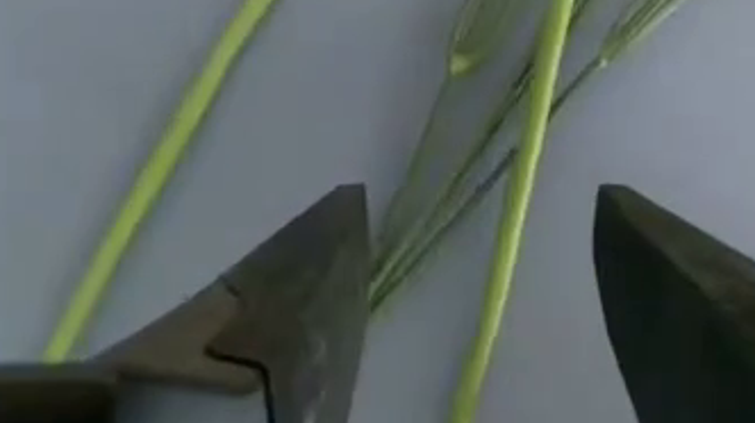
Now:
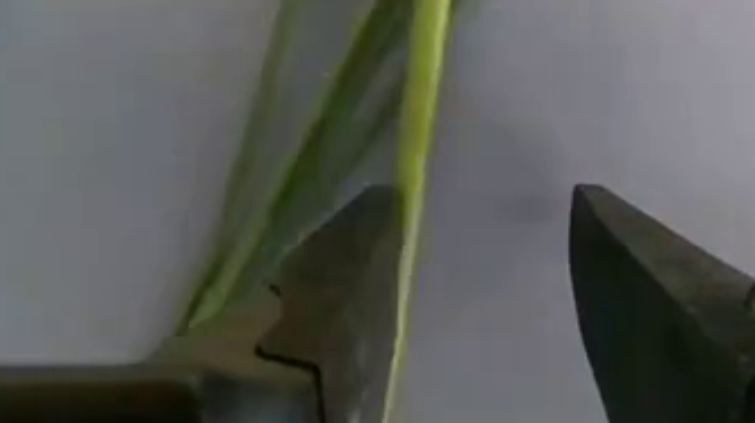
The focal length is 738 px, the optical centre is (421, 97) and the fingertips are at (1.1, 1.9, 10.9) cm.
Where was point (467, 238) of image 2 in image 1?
[553, 262]
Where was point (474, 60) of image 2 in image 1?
[572, 143]
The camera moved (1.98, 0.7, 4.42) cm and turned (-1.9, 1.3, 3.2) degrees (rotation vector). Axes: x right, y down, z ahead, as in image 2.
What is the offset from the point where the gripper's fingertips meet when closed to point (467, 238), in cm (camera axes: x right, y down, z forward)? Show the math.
Match in image 1: (553, 262)
Lens distortion: small
Corrected for the turn = (553, 262) rotated by (1.9, -1.3, -3.2) degrees = (543, 229)
Disparity in x = 543 - 467 = 76 px
Pixels from centre = 543 - 421 = 122 px
Depth = (focal length · move right - pixels from centre · move ahead) / disparity = (738 · 1.98 - 122 · 4.42) / 76 = (1461.24 - 539.24) / 76 = 922 / 76 = 12.1 cm
Right of the camera = (x - centre x) · depth / focal length = (467 - 421) · 12.1 / 738 = 0.8 cm
Down from the camera = (y - centre y) · depth / focal length = (238 - 97) · 12.1 / 738 = 2.3 cm
Offset = (right, down, depth) - fingertips = (0.8, 2.3, 12.1) - (1.1, 1.9, 10.9) = (-0.3, 0.4, 1.2) cm
Between the fingers? maybe
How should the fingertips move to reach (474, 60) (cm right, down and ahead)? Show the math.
Match in image 1: (572, 143)
Lens distortion: small
Corrected for the turn = (572, 143) rotated by (1.9, -1.3, -3.2) degrees = (556, 110)
Disparity in x = 556 - 474 = 82 px
Pixels from centre = 556 - 421 = 135 px
Depth = (focal length · move right - pixels from centre · move ahead) / disparity = (738 · 1.98 - 135 · 4.42) / 82 = (1461.24 - 596.7) / 82 = 864.54 / 82 = 10.5 cm
Right of the camera = (x - centre x) · depth / focal length = (474 - 421) · 10.5 / 738 = 0.8 cm
Down from the camera = (y - centre y) · depth / focal length = (60 - 97) · 10.5 / 738 = -0.5 cm
Offset = (right, down, depth) - fingertips = (0.8, -0.5, 10.5) - (1.1, 1.9, 10.9) = (-0.3, -2.4, -0.4) cm
Between the fingers? no
